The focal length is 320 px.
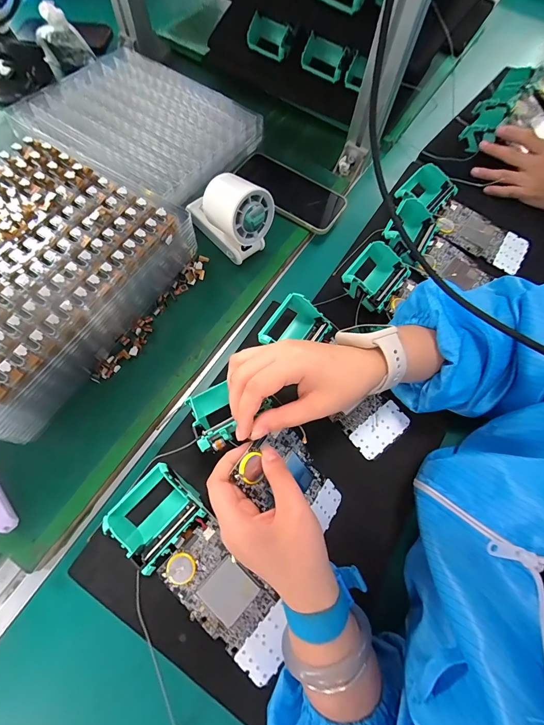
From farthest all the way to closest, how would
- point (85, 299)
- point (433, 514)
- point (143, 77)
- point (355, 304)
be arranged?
1. point (143, 77)
2. point (355, 304)
3. point (85, 299)
4. point (433, 514)

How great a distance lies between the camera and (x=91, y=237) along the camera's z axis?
0.335 metres

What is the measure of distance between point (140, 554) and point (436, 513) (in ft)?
0.829

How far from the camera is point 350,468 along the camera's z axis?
1.111ft

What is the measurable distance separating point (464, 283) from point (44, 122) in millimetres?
624

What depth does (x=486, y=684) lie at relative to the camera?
170mm

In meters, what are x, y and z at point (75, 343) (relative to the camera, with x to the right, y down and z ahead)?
(-0.198, -0.019, 0.322)

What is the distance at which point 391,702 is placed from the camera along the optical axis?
0.235 meters

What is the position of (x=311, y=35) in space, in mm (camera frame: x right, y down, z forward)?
(60, -497, 485)

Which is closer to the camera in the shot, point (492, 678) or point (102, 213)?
point (492, 678)

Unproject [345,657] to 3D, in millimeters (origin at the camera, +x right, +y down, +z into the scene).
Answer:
(52, 208, 227)

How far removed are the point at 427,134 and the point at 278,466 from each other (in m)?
0.641

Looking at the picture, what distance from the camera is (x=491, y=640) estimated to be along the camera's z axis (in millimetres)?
187

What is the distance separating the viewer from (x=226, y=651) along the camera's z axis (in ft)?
0.896

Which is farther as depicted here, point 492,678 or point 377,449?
point 377,449

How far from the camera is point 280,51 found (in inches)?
20.27

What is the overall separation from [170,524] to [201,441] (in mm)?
91

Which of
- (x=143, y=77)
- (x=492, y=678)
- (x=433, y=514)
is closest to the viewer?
(x=492, y=678)

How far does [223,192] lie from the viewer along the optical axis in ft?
1.171

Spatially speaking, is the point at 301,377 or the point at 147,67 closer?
the point at 301,377

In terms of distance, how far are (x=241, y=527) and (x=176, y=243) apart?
0.330m

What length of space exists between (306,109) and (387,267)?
1.144ft

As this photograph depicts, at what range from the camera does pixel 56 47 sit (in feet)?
1.729
